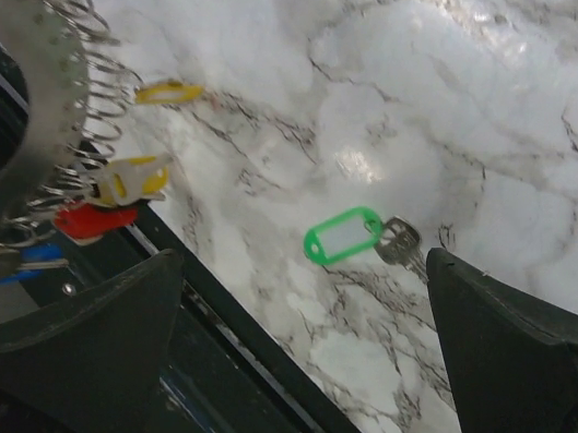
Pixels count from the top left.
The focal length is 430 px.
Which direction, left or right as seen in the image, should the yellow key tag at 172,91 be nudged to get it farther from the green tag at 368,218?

Left

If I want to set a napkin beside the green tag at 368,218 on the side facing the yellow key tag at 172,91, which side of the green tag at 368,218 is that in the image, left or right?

Left

